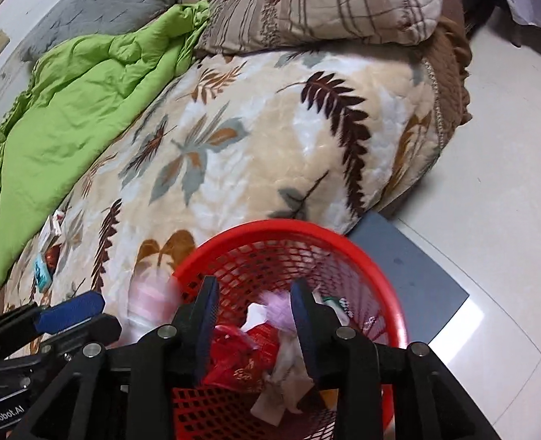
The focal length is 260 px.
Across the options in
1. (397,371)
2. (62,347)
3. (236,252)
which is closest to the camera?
(397,371)

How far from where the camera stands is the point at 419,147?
0.329 meters

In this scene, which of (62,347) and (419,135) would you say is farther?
(419,135)

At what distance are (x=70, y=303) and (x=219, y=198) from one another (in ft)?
0.584

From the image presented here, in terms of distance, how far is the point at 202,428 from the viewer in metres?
0.161

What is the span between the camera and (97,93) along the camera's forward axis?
0.587 meters

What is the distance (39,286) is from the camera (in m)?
0.353

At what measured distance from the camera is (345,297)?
0.696 feet

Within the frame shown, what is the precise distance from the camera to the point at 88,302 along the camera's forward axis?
14.1 cm

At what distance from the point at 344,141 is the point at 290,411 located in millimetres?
281

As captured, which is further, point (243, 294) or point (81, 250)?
point (81, 250)

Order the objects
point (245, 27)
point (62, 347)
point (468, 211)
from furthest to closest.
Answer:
1. point (468, 211)
2. point (245, 27)
3. point (62, 347)

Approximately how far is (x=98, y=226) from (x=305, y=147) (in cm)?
35.5

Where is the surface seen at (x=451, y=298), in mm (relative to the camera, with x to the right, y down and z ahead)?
(232, 99, 253)

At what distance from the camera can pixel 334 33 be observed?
27.6cm

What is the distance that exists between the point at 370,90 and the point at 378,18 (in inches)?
3.89

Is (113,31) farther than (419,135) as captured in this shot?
Yes

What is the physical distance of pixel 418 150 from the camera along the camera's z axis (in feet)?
1.089

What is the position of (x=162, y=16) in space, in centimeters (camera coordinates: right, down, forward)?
(-27.0, -53.2, 45.9)

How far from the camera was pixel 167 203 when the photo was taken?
28.9 cm

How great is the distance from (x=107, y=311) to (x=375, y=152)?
0.377 metres

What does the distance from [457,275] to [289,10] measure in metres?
0.624

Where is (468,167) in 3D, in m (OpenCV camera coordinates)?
(0.571, -0.147, 0.555)
